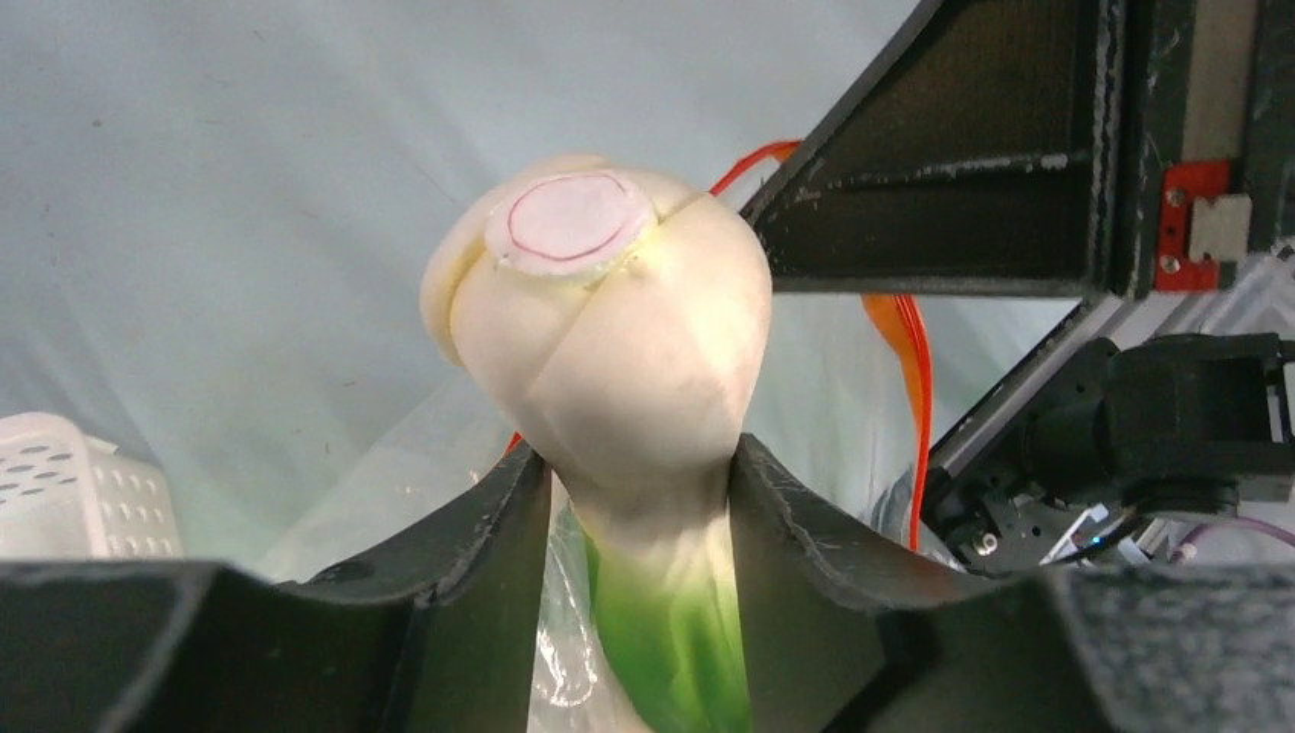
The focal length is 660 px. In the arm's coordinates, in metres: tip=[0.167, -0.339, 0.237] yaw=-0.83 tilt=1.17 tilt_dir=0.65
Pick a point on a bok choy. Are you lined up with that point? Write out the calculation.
Bok choy: pixel (619, 336)
Spot straight below the gripper: (645, 451)
Gap right in the picture ≈ -0.015 m
Gap up in the picture ≈ 0.009 m
Picture right, in the arm's axes = (cos(yaw), sin(yaw)) = (cos(-0.83), sin(-0.83)) = (0.675, -0.738)
Picture up, in the arm's axes = (-sin(yaw), cos(yaw)) = (0.738, 0.675)
Move = gap right · picture right + gap up · picture up = -0.015 · (0.675, -0.738) + 0.009 · (0.738, 0.675) = (-0.003, 0.017) m
New position = tip + move = (0.167, -0.339) + (-0.003, 0.017) = (0.164, -0.322) m
Distance to move = √((-0.003)² + 0.017²) = 0.017 m
Lined up (within 0.02 m)? 0.017 < 0.02, so yes
